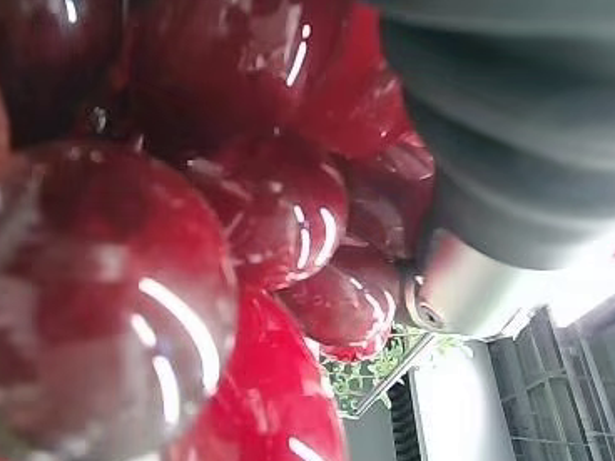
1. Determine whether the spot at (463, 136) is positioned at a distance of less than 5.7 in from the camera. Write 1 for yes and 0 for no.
1
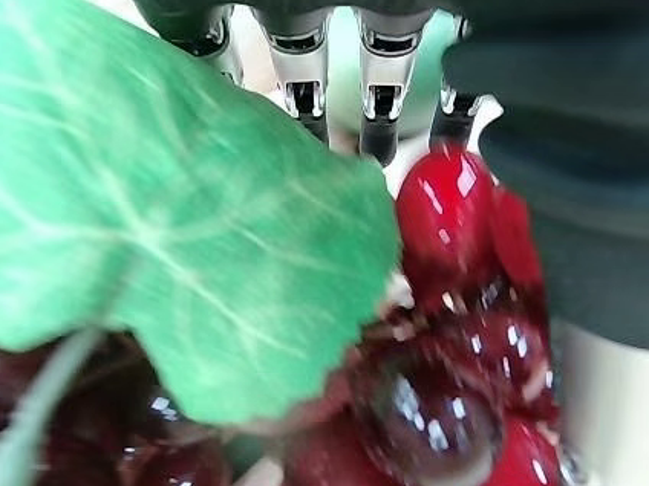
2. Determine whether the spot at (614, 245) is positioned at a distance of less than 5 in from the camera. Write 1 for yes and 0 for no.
1
